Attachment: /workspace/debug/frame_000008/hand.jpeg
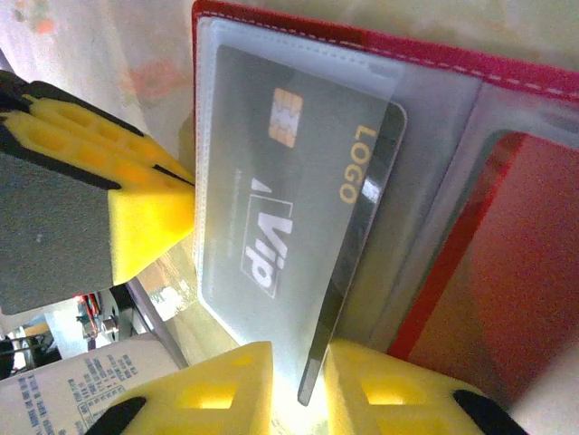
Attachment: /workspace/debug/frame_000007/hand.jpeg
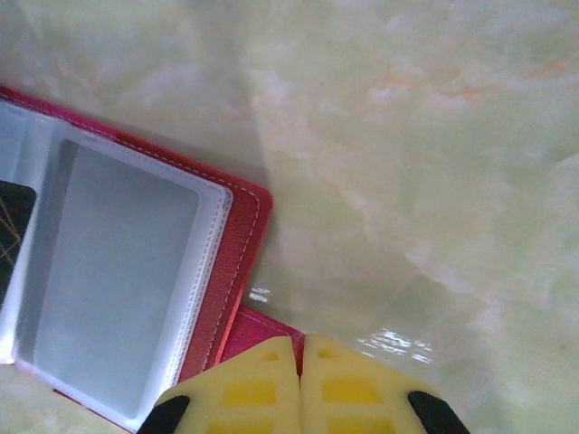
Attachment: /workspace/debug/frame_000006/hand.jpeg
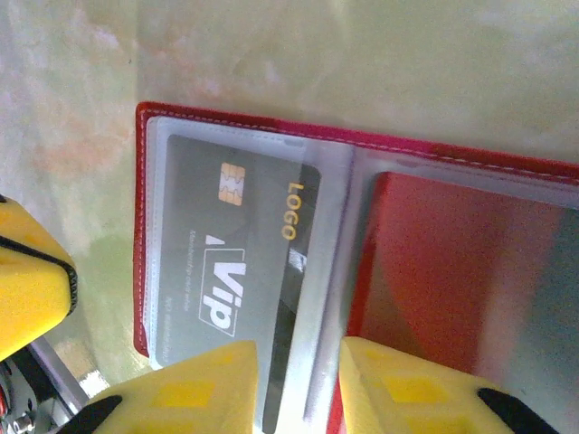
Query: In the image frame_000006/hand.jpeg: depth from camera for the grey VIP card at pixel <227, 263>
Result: Approx. 4.4 inches.
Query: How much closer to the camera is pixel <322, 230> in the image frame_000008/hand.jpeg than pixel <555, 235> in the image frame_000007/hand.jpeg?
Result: 0.9 inches.
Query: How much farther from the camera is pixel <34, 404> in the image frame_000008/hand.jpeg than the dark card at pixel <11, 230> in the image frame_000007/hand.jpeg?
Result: 2.6 inches.
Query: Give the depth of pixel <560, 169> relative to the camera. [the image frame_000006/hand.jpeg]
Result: Approx. 2.7 inches.
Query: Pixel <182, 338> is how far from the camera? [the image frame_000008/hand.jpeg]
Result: Approx. 7.7 inches.
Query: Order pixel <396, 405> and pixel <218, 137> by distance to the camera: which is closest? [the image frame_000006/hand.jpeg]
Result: Pixel <396, 405>.
